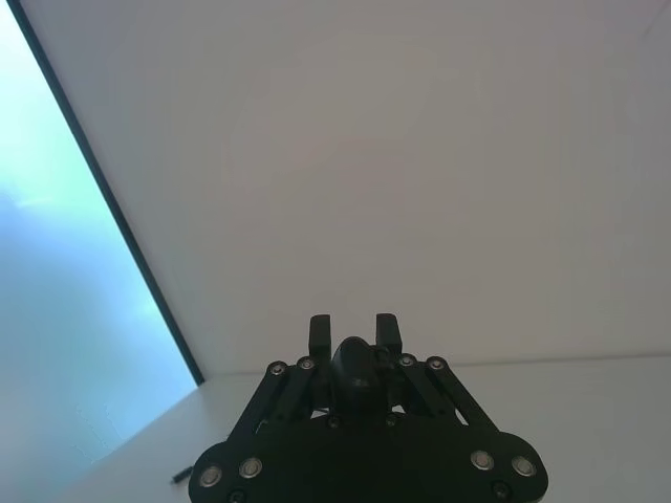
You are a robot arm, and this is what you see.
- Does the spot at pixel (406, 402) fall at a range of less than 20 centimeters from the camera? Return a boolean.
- true
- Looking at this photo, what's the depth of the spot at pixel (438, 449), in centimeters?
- 10.4 centimeters
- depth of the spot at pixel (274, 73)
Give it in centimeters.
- 60.8 centimeters
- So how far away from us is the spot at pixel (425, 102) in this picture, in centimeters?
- 53.1 centimeters
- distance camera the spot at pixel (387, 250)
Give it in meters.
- 0.633 meters
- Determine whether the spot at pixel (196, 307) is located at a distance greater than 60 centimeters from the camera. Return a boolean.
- true
